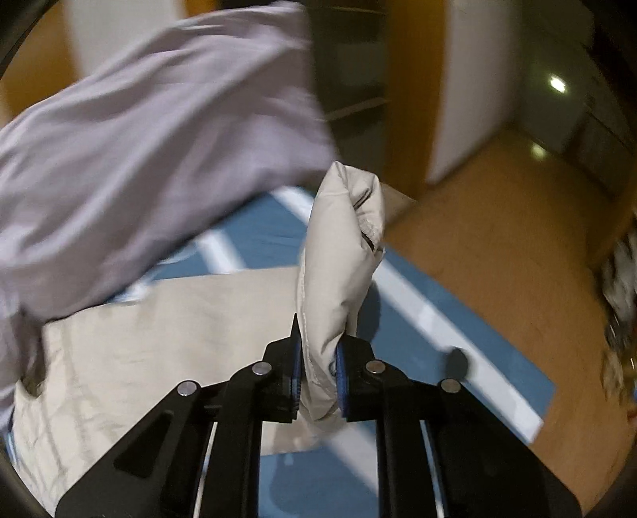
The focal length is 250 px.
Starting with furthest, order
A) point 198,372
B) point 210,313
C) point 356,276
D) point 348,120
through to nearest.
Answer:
point 348,120, point 210,313, point 198,372, point 356,276

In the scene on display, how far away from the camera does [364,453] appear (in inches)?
5.88

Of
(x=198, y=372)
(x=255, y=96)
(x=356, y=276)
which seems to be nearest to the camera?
(x=356, y=276)

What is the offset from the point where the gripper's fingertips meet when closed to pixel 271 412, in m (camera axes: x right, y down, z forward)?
(-0.015, 0.010, -0.064)

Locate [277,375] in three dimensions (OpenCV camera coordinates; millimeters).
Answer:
(-13, 38, 75)

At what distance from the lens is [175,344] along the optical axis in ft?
0.67

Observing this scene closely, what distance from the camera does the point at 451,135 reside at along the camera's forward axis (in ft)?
3.31

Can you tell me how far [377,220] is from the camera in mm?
111

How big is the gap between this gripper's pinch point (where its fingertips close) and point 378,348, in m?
0.10

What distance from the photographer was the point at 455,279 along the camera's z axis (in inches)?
39.56

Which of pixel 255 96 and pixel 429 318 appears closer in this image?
pixel 429 318

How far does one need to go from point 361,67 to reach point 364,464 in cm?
112.3

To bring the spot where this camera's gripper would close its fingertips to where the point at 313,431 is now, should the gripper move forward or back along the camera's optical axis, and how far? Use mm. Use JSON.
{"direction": "forward", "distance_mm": 33}

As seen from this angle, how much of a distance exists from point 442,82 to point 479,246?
830 mm

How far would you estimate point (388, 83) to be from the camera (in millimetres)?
855

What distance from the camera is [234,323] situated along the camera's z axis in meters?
0.23

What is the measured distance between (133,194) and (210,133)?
12.0 centimetres

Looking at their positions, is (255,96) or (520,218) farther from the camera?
(520,218)

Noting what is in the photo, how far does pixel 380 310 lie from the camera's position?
8.86 inches

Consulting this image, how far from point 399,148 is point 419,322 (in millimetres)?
1112

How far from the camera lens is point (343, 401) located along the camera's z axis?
68mm

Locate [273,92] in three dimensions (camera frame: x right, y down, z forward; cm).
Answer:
(-6.1, -23.6, 28.3)

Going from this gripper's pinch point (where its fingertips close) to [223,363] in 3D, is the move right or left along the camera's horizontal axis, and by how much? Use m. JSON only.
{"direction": "left", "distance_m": 0.084}

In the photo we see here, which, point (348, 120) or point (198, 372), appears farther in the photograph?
point (348, 120)

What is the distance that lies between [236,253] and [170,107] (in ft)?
0.69

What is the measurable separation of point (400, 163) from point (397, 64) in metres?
0.52

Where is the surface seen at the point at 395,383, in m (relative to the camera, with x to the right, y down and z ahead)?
(0.024, 0.037, 0.066)
